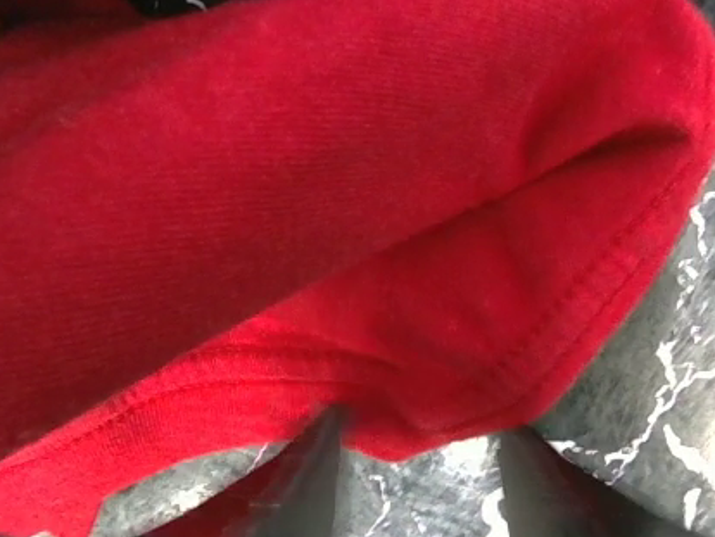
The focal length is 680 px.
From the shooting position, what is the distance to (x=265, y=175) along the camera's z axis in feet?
0.273

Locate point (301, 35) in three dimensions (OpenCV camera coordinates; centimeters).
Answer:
(-0.6, -2.7, 8.4)

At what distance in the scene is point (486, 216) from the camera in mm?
114

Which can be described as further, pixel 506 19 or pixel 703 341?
pixel 703 341

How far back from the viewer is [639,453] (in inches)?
5.57

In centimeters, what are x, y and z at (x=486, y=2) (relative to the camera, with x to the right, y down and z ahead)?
(1.7, -3.4, 8.9)

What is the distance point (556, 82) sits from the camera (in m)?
0.097

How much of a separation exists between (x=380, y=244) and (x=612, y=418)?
7.5 centimetres

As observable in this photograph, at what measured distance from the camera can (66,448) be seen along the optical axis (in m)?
0.156

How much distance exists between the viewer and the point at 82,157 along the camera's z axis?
0.261 ft

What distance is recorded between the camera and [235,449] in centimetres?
16.2

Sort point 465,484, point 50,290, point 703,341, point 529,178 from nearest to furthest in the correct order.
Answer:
point 50,290 → point 529,178 → point 703,341 → point 465,484

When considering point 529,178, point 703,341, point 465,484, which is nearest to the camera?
point 529,178

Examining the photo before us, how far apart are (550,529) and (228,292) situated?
0.054 m

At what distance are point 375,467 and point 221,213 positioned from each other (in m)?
0.095

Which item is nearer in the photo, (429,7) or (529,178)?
(429,7)

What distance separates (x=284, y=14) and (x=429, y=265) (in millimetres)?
50

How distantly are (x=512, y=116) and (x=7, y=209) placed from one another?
0.065m

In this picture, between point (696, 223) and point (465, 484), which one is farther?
point (465, 484)

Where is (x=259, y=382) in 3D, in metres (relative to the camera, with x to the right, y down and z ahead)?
(-0.021, 0.025, 0.149)

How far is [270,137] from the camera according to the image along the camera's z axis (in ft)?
0.270

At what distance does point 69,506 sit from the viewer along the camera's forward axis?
0.536ft

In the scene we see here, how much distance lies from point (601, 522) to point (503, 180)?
54mm
